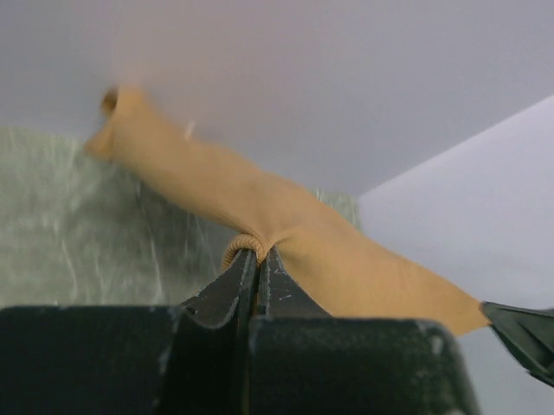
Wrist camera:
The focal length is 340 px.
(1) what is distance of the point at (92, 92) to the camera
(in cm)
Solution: Roughly 48.4 cm
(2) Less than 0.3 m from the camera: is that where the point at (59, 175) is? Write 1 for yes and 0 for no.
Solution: 0
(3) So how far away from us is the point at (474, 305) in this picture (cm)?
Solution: Roughly 34.5 cm
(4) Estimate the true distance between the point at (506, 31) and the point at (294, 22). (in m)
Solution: Roughly 0.353 m
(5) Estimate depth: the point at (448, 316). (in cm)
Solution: Roughly 31.8 cm
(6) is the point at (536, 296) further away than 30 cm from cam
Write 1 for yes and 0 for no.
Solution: 1
